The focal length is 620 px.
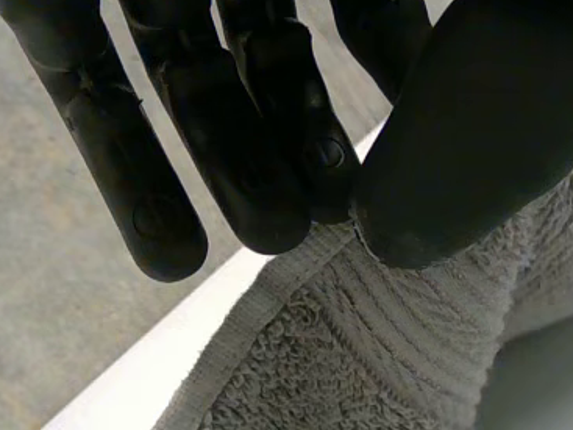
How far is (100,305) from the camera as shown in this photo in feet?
2.087

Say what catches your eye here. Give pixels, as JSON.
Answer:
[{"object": "towel", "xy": [355, 426]}]

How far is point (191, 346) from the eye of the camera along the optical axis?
22.01 inches

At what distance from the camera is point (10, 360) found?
61.7cm

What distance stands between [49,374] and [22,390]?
29 millimetres

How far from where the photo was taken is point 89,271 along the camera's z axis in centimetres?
62.8

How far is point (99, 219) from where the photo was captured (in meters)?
0.624

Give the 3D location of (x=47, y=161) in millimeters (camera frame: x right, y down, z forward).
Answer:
(-224, -49, 603)

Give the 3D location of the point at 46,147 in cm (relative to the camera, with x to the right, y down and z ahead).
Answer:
(-22.4, -6.2, 60.1)

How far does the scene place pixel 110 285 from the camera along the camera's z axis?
636 millimetres

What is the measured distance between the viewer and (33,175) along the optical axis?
1.972ft

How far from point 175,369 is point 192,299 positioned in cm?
11.2

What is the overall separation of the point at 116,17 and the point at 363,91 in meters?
0.262

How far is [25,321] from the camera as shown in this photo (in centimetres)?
61.7
